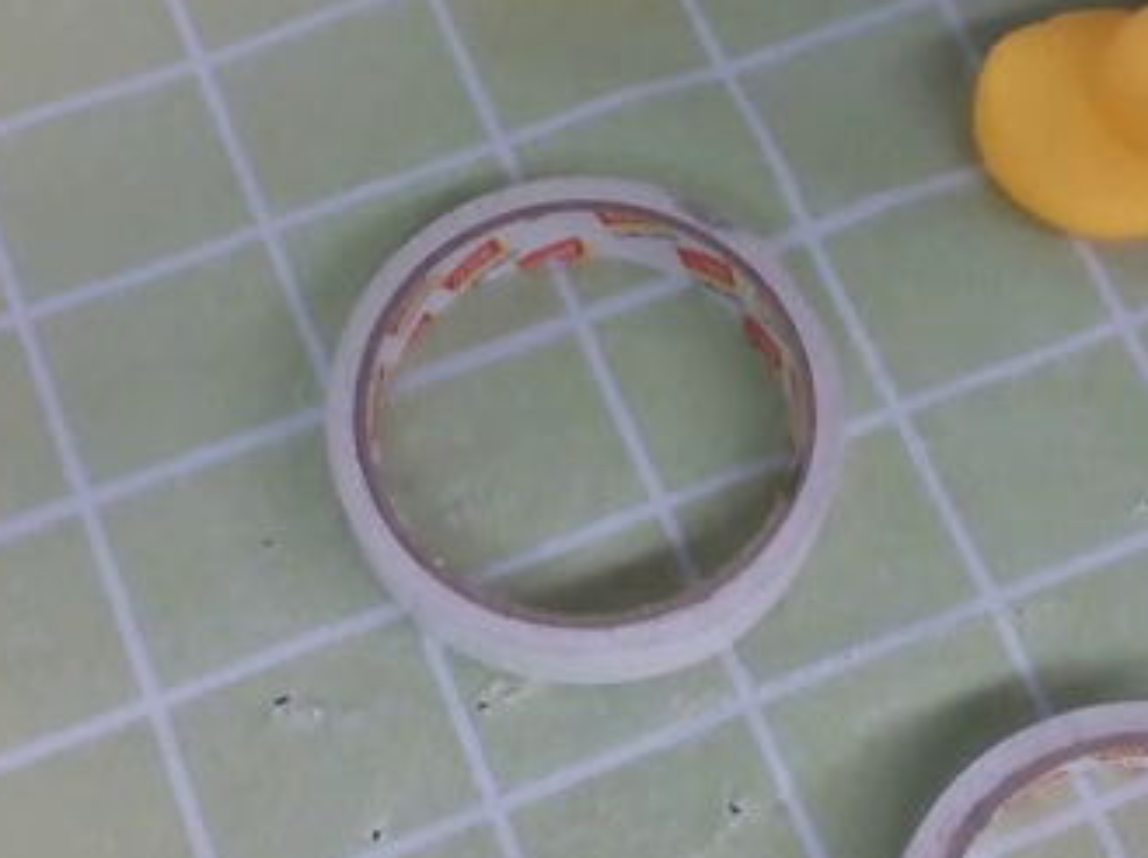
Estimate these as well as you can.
Give me the width of the tape roll located at (563, 221), please.
94 millimetres.
